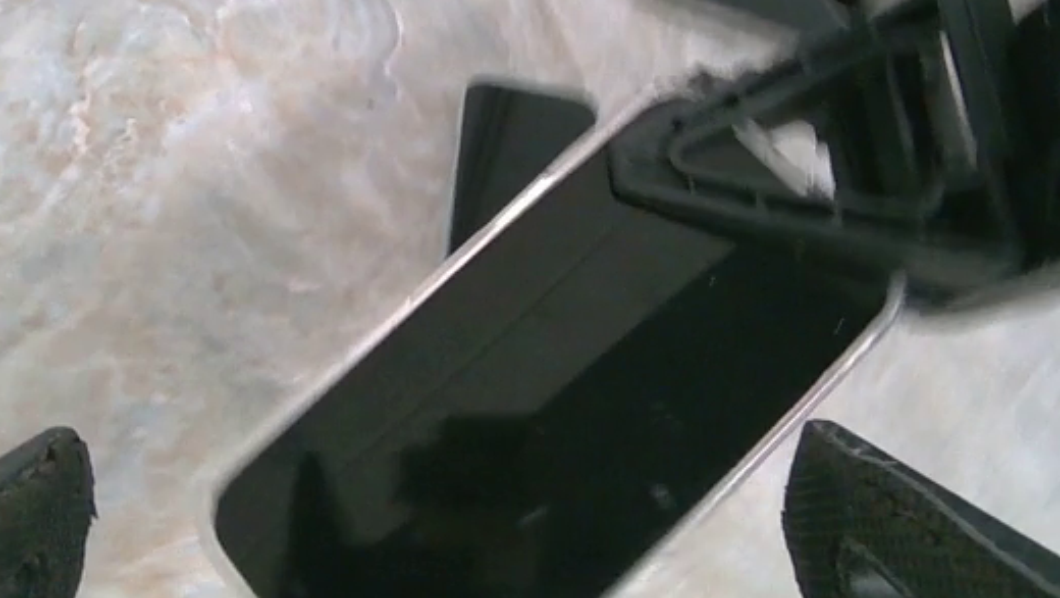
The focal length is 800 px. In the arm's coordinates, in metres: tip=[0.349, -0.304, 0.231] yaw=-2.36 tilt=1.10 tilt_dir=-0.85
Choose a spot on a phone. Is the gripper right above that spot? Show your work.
Phone: at (590, 364)
Spot straight below the gripper: (390, 581)
Gap right in the picture: about 0.041 m
Gap up in the picture: about 0.040 m
Picture right, in the arm's axes = (cos(yaw), sin(yaw)) = (cos(-2.36), sin(-2.36)) = (-0.710, -0.704)
Picture up, in the arm's axes = (-sin(yaw), cos(yaw)) = (0.704, -0.710)
Move = gap right * picture right + gap up * picture up = 0.041 * (-0.710, -0.704) + 0.040 * (0.704, -0.710) = (-0.001, -0.057) m
New position = tip + move = (0.349, -0.304) + (-0.001, -0.057) = (0.348, -0.361) m
Length of the move = sqrt((-0.001)^2 + (-0.057)^2) = 0.057 m
Lined up (within 0.02 m)? 0.057 >= 0.02, so no
